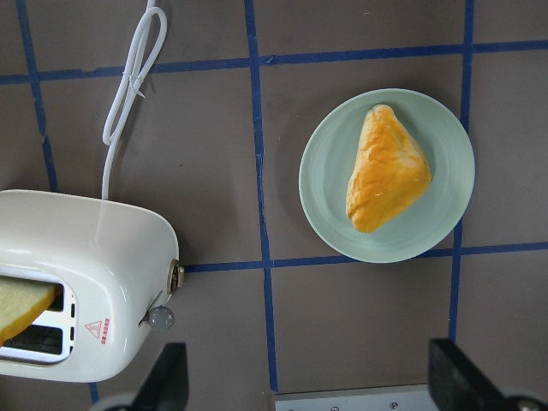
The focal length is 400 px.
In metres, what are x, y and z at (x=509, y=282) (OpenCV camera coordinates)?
(0.301, 0.100, 0.512)

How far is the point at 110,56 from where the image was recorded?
437mm

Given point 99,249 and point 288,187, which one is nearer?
point 99,249

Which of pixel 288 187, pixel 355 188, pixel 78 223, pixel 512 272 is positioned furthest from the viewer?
pixel 512 272

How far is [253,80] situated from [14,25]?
0.265 metres

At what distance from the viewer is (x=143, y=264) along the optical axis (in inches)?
14.74

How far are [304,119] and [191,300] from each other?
267 mm

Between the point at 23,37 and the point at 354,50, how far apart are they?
1.189 feet

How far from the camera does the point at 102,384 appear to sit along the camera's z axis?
53.9 cm

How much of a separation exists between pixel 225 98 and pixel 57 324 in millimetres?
280

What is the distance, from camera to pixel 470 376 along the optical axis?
117 millimetres

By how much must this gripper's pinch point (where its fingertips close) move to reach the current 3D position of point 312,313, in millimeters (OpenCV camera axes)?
(35, 83, 358)

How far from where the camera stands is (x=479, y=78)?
1.474ft

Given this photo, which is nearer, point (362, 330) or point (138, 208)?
point (138, 208)

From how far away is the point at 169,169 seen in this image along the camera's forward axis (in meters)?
0.468

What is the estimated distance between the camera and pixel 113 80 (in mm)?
443

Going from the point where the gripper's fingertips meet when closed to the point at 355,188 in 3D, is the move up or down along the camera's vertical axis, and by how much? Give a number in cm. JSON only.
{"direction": "up", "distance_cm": 7.6}

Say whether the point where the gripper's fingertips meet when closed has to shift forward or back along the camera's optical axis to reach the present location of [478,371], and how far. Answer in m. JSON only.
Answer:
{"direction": "back", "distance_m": 0.040}

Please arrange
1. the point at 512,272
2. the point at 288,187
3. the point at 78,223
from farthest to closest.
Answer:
the point at 512,272 → the point at 288,187 → the point at 78,223

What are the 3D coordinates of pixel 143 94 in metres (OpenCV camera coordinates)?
(-0.149, -0.125, 0.447)

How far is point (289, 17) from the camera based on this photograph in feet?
1.414

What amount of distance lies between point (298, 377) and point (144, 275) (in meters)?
0.284

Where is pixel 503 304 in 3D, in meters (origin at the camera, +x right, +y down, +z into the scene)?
(0.297, 0.129, 0.519)

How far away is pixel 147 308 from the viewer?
0.371 m

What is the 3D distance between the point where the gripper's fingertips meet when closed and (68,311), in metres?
0.259

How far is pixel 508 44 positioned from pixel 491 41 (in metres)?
0.019

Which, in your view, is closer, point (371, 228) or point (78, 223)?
point (78, 223)
